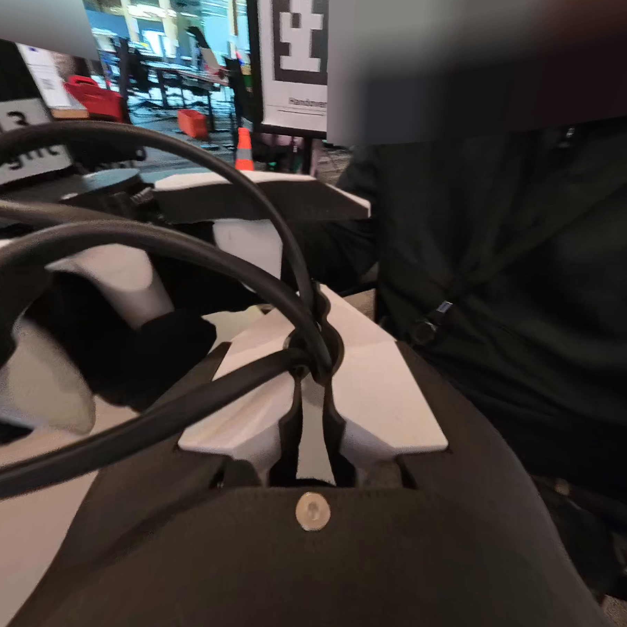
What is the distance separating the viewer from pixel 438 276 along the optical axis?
0.322 meters

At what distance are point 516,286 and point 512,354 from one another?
6.7 cm

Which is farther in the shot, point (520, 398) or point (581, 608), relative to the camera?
point (520, 398)

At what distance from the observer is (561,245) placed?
0.232m

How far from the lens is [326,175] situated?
11.377 feet

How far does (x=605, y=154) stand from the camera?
0.206 metres

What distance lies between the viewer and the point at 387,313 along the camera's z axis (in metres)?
0.400

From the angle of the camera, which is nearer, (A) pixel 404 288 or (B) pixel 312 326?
(B) pixel 312 326

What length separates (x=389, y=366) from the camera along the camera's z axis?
3.33 inches

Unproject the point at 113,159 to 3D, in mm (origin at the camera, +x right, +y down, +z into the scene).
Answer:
(-1254, -966, 1784)

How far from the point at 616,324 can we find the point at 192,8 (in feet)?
24.361

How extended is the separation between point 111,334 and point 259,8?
0.673 metres

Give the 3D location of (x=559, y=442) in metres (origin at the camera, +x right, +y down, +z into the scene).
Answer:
(0.249, 0.131, 0.278)

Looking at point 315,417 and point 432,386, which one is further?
point 315,417

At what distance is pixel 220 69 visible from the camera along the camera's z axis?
3761 millimetres

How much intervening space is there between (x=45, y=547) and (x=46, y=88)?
5.876 feet

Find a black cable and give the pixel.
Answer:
(183, 237)

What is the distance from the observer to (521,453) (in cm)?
30.7
